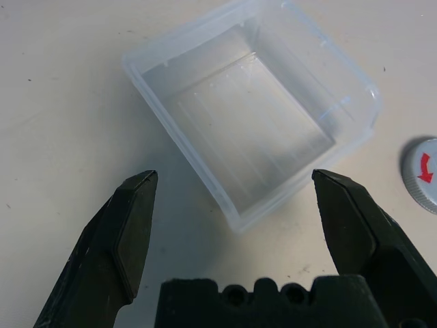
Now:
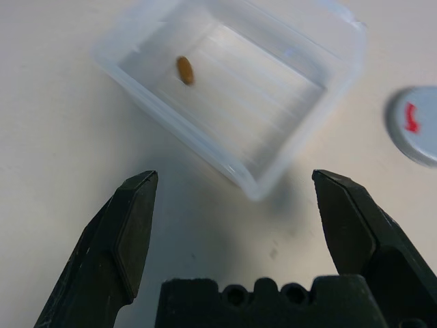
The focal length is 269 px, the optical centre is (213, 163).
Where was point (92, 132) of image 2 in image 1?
[114, 141]
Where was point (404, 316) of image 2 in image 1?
on the gripper
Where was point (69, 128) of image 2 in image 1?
[92, 134]
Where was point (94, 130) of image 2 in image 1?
[116, 140]
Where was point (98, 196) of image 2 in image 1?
hidden
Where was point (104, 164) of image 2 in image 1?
[122, 175]
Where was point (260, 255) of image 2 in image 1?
hidden
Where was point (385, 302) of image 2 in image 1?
on the gripper
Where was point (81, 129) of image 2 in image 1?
[103, 137]
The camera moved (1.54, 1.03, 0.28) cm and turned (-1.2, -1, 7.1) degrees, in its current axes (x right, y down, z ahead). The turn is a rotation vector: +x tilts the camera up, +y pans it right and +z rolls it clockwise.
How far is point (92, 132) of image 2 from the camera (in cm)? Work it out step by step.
Match in image 1: (114, 141)
Lens distortion: small
Corrected for the turn = (114, 141) rotated by (1.2, 1, -7.1) degrees = (117, 148)
Shift in x = 117 - 92 = 25 px
Pixels from centre = 117 - 213 = -96 px
Depth = (focal length * move right - pixels from centre * move ahead) / shift = (269 * 1.54 - (-96) * 0.28) / 25 = (414.26 - (-26.88)) / 25 = 441.14 / 25 = 17.6 cm
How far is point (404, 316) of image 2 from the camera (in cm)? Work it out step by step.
Match in image 1: it moves with the camera, so can't triangulate
Depth: about 6.8 cm
